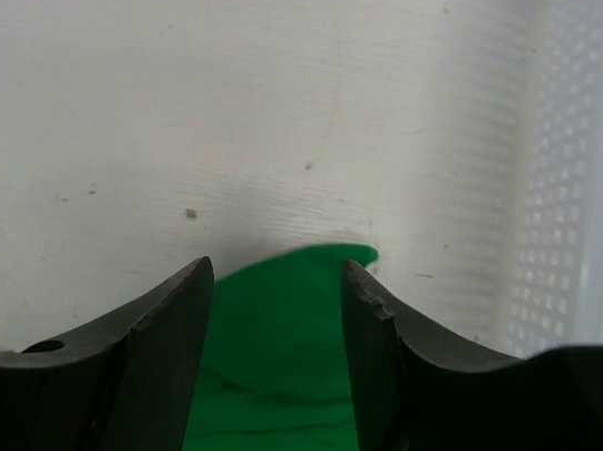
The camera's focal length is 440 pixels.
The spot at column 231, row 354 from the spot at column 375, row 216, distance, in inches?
4.6

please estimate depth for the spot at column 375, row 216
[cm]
26.5

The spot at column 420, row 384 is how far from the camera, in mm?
64

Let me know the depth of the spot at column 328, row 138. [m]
0.261

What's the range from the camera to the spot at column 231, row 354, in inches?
9.7

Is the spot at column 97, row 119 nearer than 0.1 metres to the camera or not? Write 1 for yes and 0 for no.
0

